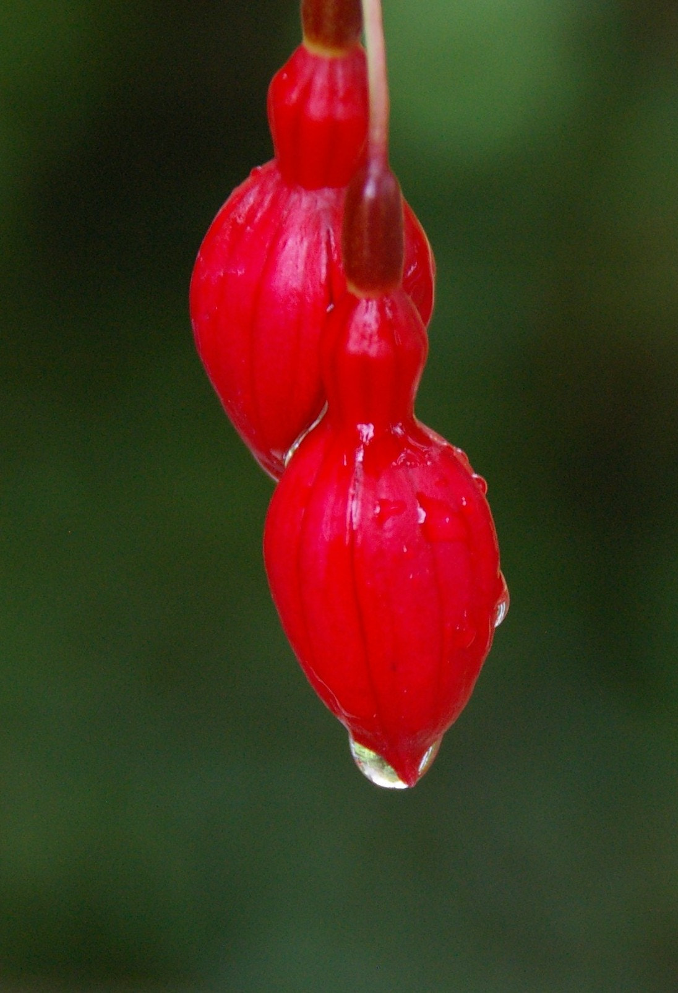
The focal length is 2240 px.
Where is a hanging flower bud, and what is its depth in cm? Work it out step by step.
Location: (383, 523)
Edges: (364, 175), (398, 786)
Apparent size = √((398 - 364)² + (786 - 175)²) = 612 px
Actual size ≈ 3.0 cm
Depth = focal length × actual size / apparent size = 2240 × 3.0 / 612 = 11.0 cm
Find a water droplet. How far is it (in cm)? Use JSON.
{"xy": [303, 437], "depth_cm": 11.5}
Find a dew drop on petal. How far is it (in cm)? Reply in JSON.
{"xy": [375, 766], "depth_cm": 11.8}
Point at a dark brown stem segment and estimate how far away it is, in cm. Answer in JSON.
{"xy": [373, 231], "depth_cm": 10.8}
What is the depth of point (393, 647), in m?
0.110
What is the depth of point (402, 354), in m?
0.113
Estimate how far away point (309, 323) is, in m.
0.113
